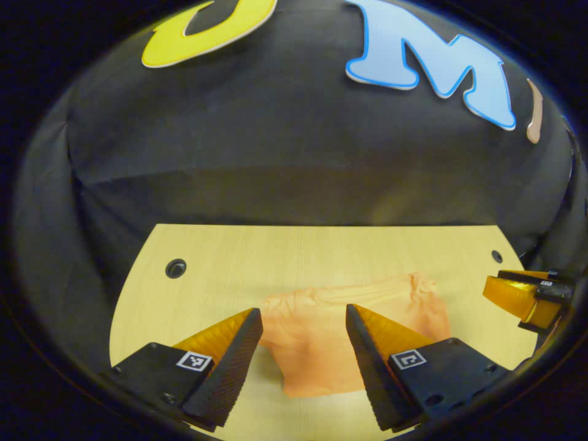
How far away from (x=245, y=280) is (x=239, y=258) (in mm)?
67

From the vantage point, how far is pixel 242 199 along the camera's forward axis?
439 mm

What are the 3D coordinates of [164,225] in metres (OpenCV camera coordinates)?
(-0.399, 0.016, 0.508)

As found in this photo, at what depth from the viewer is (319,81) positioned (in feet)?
0.84

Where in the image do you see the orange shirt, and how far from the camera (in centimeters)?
[335, 334], 28.1 centimeters

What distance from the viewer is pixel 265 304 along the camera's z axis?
33.7 centimetres

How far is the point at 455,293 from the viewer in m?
0.31

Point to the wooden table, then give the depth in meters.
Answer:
[218,269], 0.398 meters

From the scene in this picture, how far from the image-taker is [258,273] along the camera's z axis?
1.292 feet

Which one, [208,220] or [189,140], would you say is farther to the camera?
[208,220]

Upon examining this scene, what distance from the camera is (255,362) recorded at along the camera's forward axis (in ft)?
0.79

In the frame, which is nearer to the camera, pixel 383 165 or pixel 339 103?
pixel 339 103

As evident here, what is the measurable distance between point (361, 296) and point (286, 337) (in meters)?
0.17

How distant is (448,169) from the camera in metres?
0.33

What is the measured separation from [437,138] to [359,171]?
191mm

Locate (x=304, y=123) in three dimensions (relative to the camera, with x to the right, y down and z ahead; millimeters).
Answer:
(17, -198, 311)

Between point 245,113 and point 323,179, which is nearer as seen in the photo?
point 245,113

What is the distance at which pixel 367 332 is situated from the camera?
96 millimetres

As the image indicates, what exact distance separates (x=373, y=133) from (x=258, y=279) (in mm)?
392
